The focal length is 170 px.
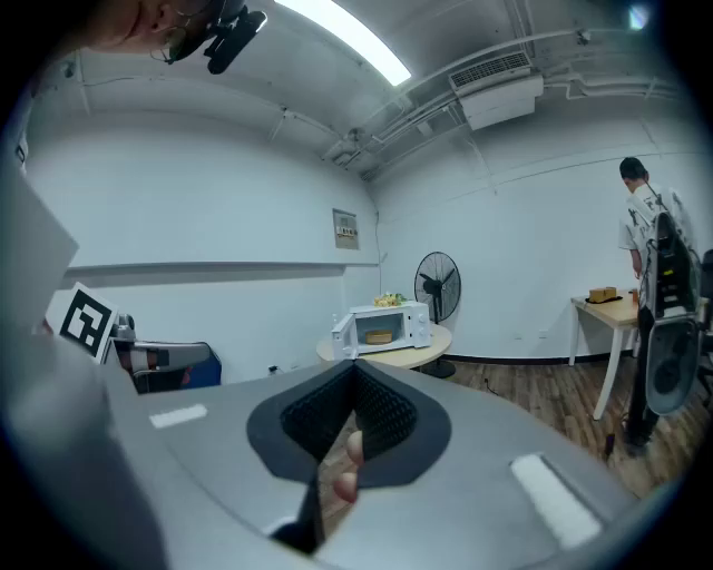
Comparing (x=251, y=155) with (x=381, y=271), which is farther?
(x=381, y=271)

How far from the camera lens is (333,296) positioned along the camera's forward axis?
2.127m

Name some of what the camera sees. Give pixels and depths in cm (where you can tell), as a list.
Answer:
- container (379, 335): 95.8 cm
- bystander (645, 213)

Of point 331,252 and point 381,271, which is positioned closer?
point 331,252

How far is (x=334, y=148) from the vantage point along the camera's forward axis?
185.0 centimetres

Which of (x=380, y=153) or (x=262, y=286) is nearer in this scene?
(x=262, y=286)

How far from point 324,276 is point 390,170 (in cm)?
196.3

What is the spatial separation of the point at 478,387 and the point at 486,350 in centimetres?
58.6

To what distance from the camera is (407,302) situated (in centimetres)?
106.4

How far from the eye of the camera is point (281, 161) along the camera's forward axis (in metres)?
1.613

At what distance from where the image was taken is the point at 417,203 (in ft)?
7.151

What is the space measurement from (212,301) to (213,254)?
0.409 metres

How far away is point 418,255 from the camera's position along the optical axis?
7.313ft

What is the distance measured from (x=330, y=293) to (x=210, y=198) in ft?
5.359

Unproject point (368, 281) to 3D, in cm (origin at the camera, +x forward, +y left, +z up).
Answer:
(246.4, -15.0, -3.4)

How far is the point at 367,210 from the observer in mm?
2569

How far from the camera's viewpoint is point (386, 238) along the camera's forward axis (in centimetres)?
256.5

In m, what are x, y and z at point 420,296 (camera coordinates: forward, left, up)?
(1.947, -0.752, -0.216)
